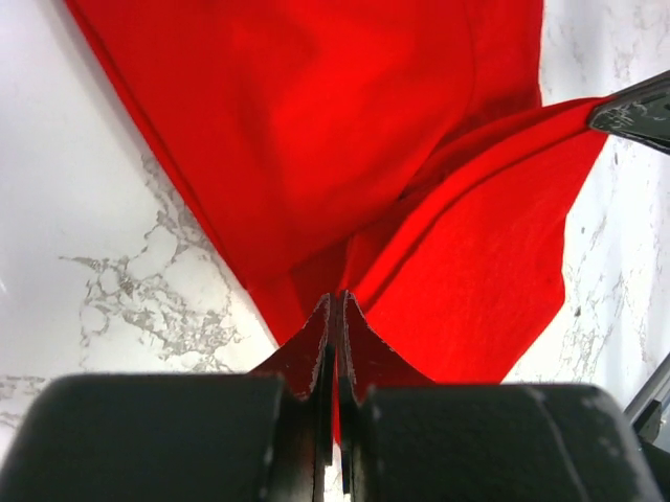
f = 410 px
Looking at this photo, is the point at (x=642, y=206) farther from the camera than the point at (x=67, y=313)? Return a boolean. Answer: True
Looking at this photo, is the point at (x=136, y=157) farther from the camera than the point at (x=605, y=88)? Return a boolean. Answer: False
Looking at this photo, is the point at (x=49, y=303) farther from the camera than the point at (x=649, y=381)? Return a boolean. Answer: False
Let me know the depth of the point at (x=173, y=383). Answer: 3.4 centimeters.
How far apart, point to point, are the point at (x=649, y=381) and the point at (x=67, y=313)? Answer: 72.0 centimeters.
